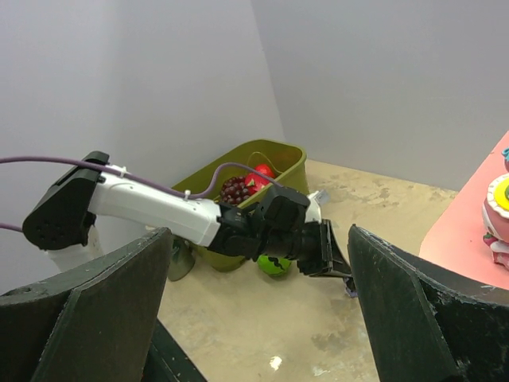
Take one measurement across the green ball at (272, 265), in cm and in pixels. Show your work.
Actual size ≈ 6.7 cm
Opposite edges: (258, 264), (288, 268)
Apparent size = √((288 − 258)² + (268 − 264)²) = 30 px
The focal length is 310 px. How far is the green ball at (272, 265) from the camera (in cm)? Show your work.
Depth = focal length × actual size ÷ apparent size = 310 × 6.7 ÷ 30 = 69.2 cm
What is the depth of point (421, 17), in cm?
63.2
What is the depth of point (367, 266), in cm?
12.1
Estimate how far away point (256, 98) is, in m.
1.04
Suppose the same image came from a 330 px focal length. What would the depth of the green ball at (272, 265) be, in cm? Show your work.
Depth = focal length × actual size ÷ apparent size = 330 × 6.7 ÷ 30 = 73.7 cm
